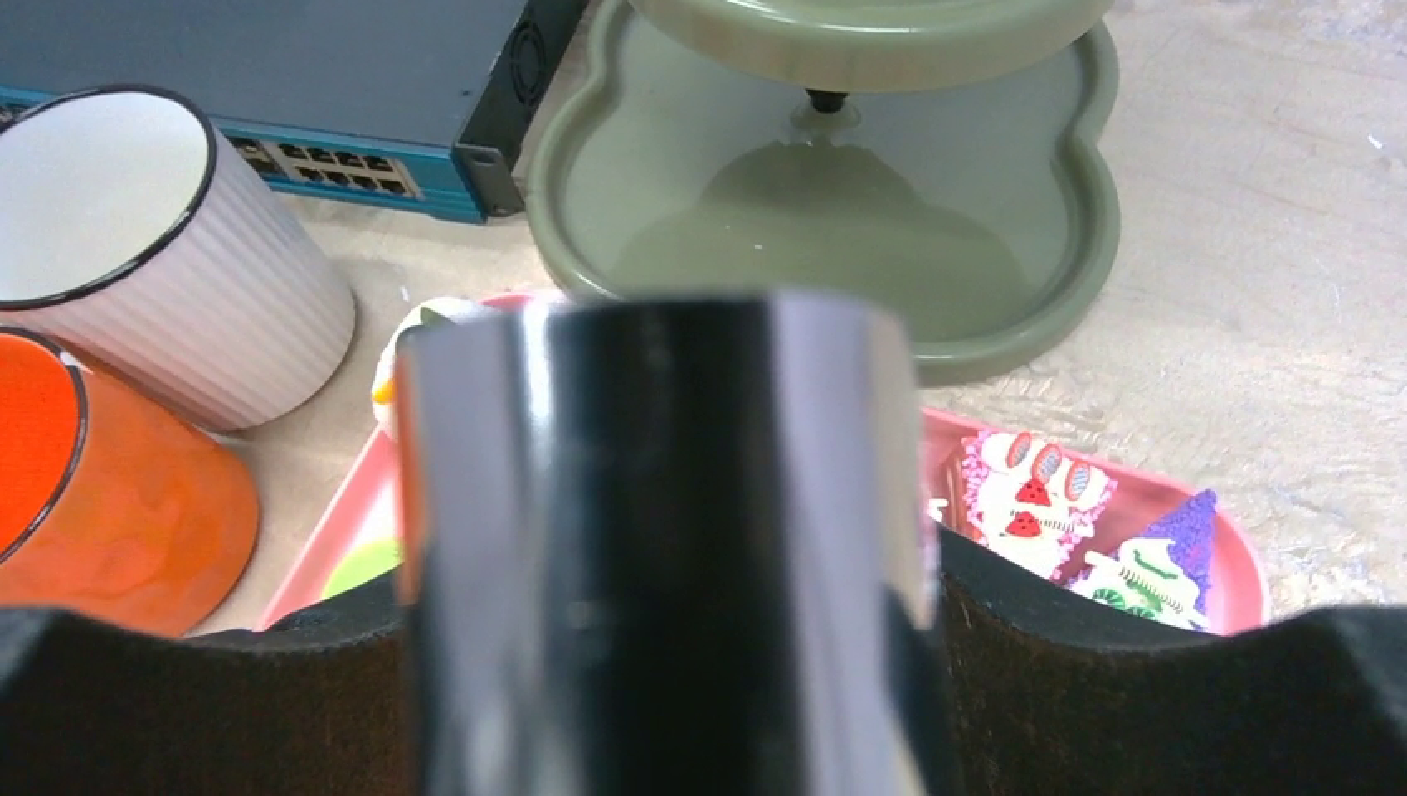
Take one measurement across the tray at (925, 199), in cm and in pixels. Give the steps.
True size ~ 24.6 cm
Edge pixels: (530, 179), (1117, 210)
Size in the image = sqrt((1117 - 530)**2 + (210 - 179)**2) = 588 px
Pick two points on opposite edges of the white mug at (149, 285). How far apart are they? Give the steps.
True size ~ 8.0 cm
Edge pixels: (108, 364), (226, 140)
Size in the image = sqrt((226 - 108)**2 + (364 - 140)**2) = 253 px
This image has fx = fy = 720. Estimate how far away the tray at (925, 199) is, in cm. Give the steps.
Depth = focal length * true size / size in the image = 720 * 24.6 / 588 = 30.1 cm
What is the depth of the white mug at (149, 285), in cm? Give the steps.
Depth = focal length * true size / size in the image = 720 * 8.0 / 253 = 22.8 cm
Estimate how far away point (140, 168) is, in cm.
23.6
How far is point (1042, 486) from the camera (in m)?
0.216
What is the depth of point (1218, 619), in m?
0.231
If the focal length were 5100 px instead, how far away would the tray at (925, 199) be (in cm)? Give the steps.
Depth = focal length * true size / size in the image = 5100 * 24.6 / 588 = 213.4 cm
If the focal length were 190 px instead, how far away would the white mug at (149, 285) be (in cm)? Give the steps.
Depth = focal length * true size / size in the image = 190 * 8.0 / 253 = 6.0 cm
